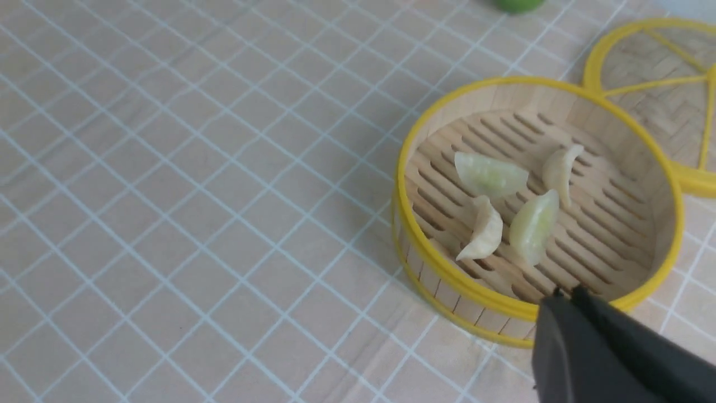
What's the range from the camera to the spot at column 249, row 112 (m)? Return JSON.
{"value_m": 0.519}
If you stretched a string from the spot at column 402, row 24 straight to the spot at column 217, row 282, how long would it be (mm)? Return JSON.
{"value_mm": 349}
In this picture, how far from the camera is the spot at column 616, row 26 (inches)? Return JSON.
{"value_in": 22.3}
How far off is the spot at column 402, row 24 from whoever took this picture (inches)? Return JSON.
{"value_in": 22.6}
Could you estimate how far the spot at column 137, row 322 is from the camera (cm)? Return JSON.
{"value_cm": 41.1}
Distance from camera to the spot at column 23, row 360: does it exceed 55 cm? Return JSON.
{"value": false}
